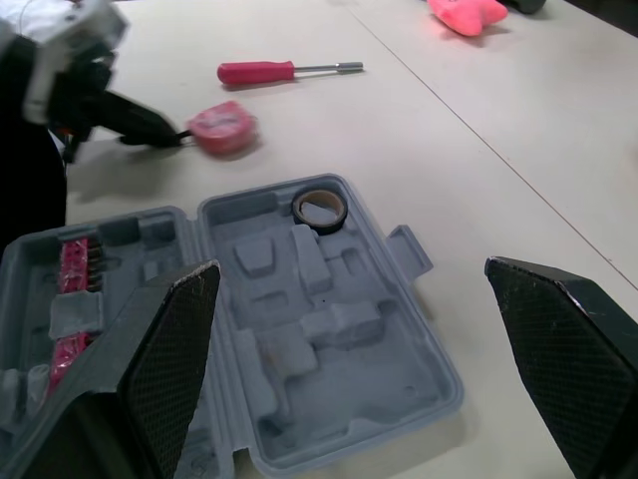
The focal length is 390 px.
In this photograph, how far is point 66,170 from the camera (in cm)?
35.1

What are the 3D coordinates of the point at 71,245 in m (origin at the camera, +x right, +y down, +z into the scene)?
(-0.175, 0.005, 0.274)

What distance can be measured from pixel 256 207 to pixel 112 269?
11.5 cm

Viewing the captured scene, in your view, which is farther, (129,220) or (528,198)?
(528,198)

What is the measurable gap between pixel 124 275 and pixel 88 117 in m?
0.15

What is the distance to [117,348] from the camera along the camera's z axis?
61 mm

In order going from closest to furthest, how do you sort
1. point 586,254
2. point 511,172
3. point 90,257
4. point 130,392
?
point 130,392, point 90,257, point 586,254, point 511,172

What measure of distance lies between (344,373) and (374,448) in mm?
44

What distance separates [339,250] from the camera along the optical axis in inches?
11.46

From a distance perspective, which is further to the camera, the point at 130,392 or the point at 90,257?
the point at 90,257

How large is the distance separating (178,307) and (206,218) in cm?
23.6

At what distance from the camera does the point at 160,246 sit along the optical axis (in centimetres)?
28.9

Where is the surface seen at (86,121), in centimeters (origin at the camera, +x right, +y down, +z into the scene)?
(-19.4, -9.9, 32.3)

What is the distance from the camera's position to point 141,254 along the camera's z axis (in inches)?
11.24

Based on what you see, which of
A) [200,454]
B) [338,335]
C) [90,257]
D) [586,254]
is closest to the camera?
[200,454]

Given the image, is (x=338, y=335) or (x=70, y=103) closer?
(x=338, y=335)

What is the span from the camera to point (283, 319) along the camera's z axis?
0.834 feet

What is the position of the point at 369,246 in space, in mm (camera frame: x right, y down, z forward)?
(37, 5, 286)

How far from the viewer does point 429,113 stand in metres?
0.43

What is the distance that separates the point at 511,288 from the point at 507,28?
0.63 m

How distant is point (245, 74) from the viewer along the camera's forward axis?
1.439 ft

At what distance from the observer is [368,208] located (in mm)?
331

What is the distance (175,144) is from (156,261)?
0.473ft
